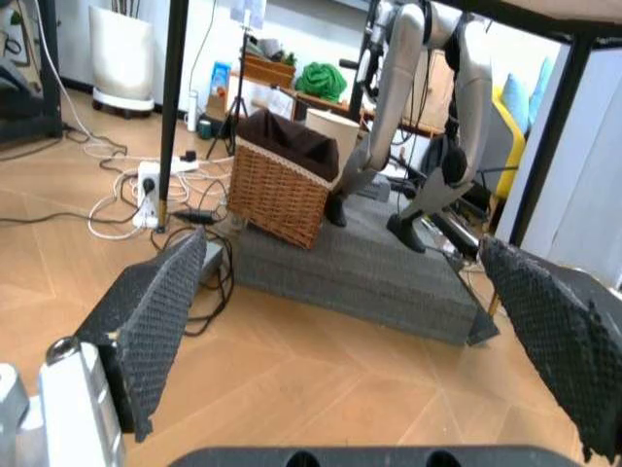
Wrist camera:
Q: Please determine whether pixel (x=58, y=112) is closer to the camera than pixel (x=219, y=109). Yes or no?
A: Yes.
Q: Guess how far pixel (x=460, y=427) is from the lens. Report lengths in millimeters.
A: 750 mm.
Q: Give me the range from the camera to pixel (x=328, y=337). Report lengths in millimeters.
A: 894 mm.
